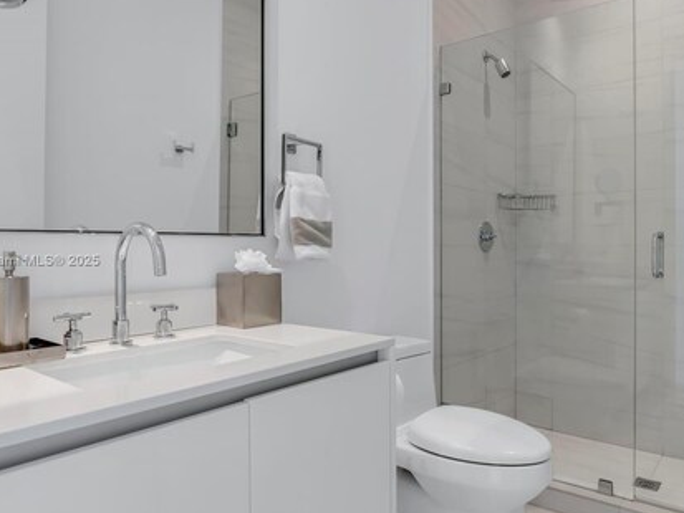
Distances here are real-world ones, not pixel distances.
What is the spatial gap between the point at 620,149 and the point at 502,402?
123 cm

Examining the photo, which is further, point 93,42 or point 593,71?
point 593,71

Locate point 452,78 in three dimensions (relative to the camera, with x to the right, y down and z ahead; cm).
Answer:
(50, -79, 235)

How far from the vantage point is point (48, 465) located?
26.7 inches

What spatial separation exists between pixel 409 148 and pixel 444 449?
124 cm

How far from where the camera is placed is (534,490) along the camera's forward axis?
1.39 metres

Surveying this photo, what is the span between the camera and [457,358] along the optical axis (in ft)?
7.72

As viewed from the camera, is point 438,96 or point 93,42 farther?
point 438,96

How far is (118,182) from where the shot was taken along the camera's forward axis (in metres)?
1.33

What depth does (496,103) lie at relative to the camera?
2368 mm

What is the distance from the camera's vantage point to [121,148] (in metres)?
1.34

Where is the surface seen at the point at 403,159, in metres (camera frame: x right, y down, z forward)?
(0.26, -0.39, 2.17)

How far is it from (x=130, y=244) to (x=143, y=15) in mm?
555

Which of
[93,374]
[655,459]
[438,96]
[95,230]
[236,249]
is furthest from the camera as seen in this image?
[438,96]

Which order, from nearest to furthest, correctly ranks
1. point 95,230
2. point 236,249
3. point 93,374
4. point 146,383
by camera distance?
1. point 146,383
2. point 93,374
3. point 95,230
4. point 236,249

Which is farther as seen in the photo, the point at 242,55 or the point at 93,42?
the point at 242,55

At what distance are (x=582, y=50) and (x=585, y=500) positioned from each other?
183cm

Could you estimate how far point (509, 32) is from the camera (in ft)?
7.65

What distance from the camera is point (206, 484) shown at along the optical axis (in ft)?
2.67

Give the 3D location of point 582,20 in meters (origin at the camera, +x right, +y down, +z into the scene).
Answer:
(1.04, -1.02, 2.22)

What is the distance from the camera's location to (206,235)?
4.88 ft

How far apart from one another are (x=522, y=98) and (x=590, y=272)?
84 cm

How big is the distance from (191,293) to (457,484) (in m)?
0.87
